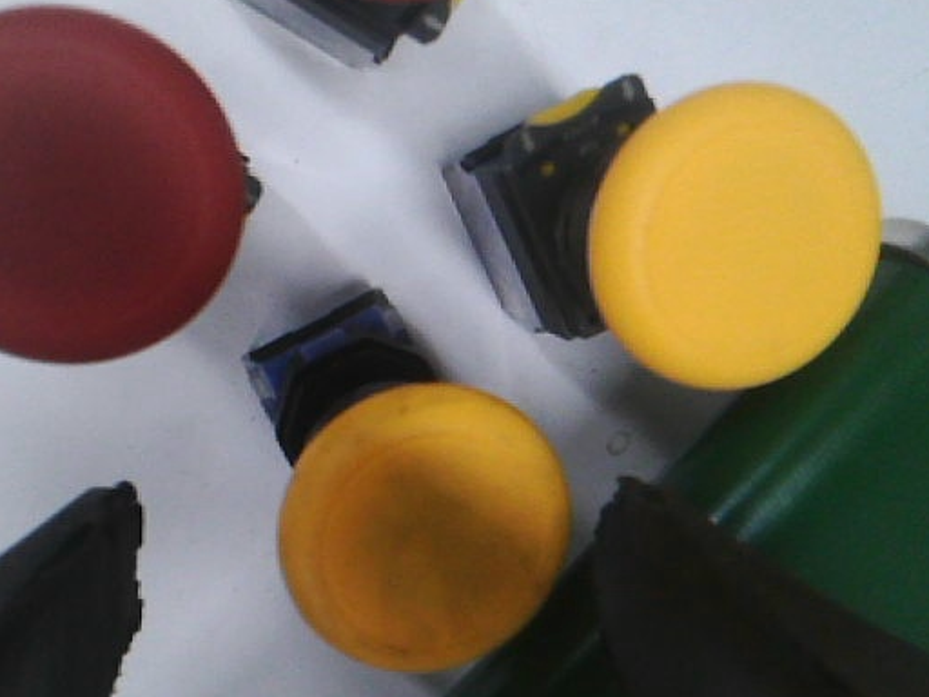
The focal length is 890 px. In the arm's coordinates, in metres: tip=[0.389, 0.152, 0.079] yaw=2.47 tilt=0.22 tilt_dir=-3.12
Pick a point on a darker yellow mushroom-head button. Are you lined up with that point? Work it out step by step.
Darker yellow mushroom-head button: pixel (423, 523)
Going straight down, the gripper lands at: (372, 598)
Gap right in the image ~ 0.006 m
Gap up in the image ~ 0.012 m
Image right, in the arm's axes = (cos(yaw), sin(yaw)) = (cos(2.47), sin(2.47)) = (-0.783, 0.622)
Image up, in the arm's axes = (-sin(yaw), cos(yaw)) = (-0.622, -0.783)
Move = gap right * image right + gap up * image up = 0.006 * (-0.783, 0.622) + 0.012 * (-0.622, -0.783) = (-0.012, -0.006) m
New position = tip + move = (0.389, 0.152) + (-0.012, -0.006) = (0.377, 0.146) m
Length of the move = sqrt((-0.012)**2 + (-0.006)**2) = 0.013 m
Lined up (within 0.02 m)? 0.013 < 0.02, so yes
